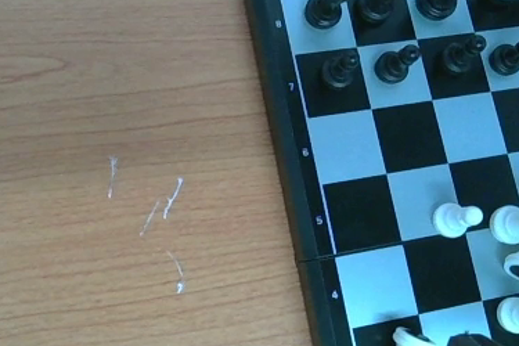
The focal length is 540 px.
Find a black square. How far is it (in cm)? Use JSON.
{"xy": [360, 204], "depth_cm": 24.8}
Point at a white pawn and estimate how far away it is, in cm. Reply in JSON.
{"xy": [453, 219], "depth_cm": 24.3}
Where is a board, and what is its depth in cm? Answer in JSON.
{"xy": [372, 152], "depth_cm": 25.3}
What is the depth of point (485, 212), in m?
0.253
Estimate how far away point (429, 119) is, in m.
0.259
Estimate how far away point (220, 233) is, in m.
0.254
